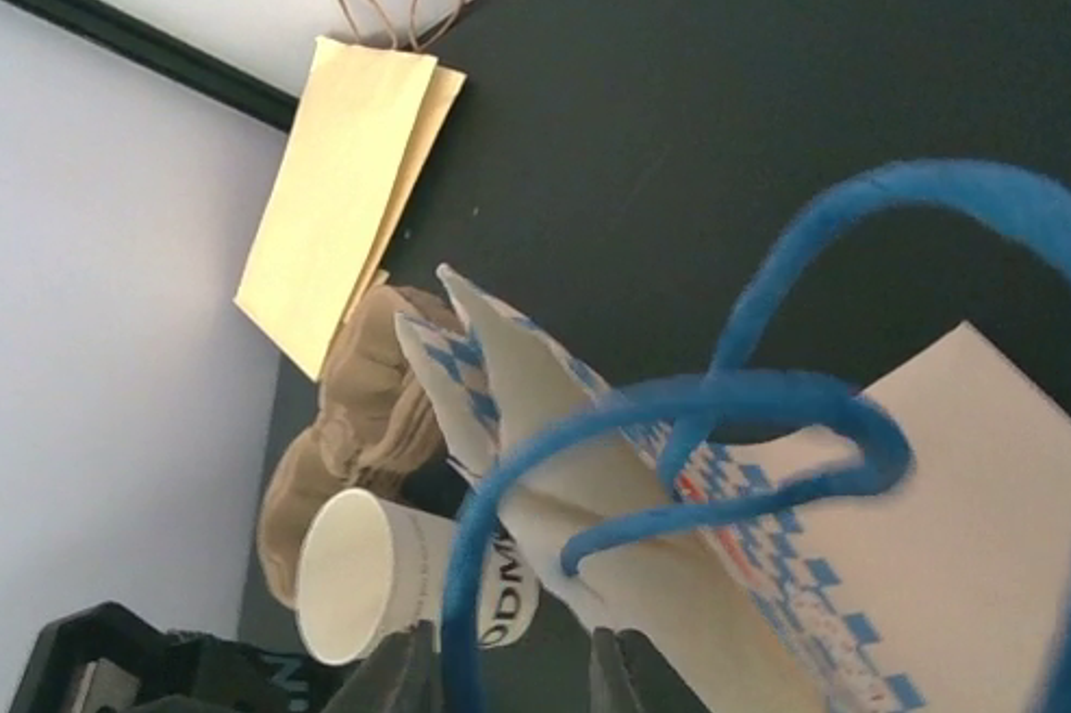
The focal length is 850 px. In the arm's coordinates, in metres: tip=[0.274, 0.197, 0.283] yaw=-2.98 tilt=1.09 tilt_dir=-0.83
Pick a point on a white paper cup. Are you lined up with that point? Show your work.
White paper cup: at (357, 607)
Spot straight below the gripper: (515, 672)
Gap right in the image ≈ -0.319 m
Gap up in the image ≈ 0.052 m
Image right, in the arm's axes = (cos(yaw), sin(yaw)) = (cos(-2.98), sin(-2.98)) = (-0.987, -0.161)
Image up, in the arm's axes = (-sin(yaw), cos(yaw)) = (0.161, -0.987)
Move = gap right · image right + gap up · image up = -0.319 · (-0.987, -0.161) + 0.052 · (0.161, -0.987) = (0.323, 0.000) m
New position = tip + move = (0.274, 0.197) + (0.323, 0.000) = (0.597, 0.197) m
Distance to move = √(0.323² + 0.000²) = 0.323 m
Lined up (within 0.02 m)? 0.323 ≥ 0.02, so no
